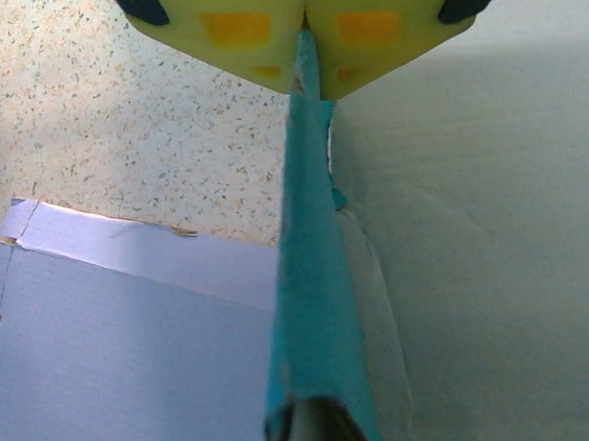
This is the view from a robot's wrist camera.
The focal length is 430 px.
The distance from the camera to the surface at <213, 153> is 210 millimeters.
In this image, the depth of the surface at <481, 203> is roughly 149 millimeters.
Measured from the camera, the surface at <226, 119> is 208 millimeters away.
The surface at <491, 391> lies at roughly 134 millimeters from the camera.
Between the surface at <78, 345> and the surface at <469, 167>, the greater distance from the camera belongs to the surface at <78, 345>.
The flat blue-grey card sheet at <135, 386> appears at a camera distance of 203 millimeters.
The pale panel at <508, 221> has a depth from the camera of 146 millimeters.
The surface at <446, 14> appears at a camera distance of 61 millimeters.
